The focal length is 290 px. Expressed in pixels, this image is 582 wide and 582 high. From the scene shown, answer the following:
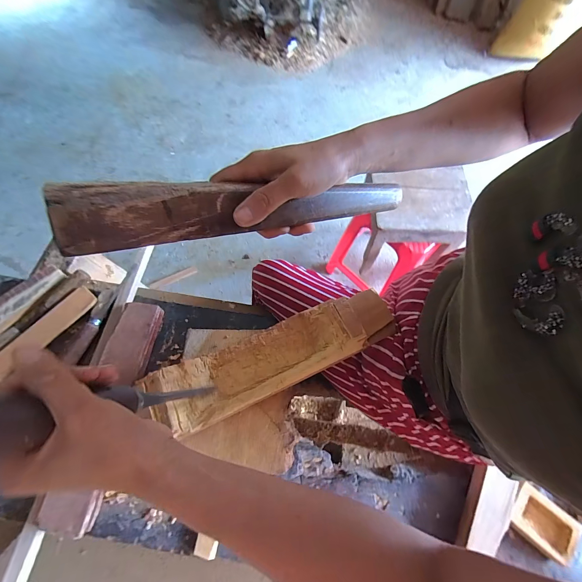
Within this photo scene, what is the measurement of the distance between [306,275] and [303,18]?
7.176 feet

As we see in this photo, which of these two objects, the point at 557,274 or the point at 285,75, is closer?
the point at 557,274

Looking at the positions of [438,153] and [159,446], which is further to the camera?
[438,153]

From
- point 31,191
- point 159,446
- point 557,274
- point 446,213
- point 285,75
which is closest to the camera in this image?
point 557,274

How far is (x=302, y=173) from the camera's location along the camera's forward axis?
0.24m

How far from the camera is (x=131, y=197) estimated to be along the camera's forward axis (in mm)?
210

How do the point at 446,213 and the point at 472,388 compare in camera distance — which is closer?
the point at 472,388

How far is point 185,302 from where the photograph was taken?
66.5 centimetres

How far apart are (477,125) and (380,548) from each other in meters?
0.37

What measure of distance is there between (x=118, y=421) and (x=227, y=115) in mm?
1864

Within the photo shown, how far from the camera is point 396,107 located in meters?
1.83

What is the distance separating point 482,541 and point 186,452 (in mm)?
491

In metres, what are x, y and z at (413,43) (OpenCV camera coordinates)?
(0.846, -1.714, 2.033)

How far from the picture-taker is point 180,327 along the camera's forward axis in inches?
22.85

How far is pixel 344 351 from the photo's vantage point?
1.258ft

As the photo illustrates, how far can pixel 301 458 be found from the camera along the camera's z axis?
0.51m

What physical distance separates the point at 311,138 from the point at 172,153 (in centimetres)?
82.4

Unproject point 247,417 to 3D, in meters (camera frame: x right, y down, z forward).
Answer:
(-0.058, 0.170, 0.394)

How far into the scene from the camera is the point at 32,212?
1.45 metres

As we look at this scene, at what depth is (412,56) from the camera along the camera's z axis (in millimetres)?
1968

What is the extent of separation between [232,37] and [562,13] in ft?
6.50

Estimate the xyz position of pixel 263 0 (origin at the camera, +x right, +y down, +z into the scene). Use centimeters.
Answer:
(-18.4, -190.5, 193.0)

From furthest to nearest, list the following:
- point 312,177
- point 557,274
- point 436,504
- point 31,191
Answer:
point 31,191 > point 436,504 > point 312,177 > point 557,274
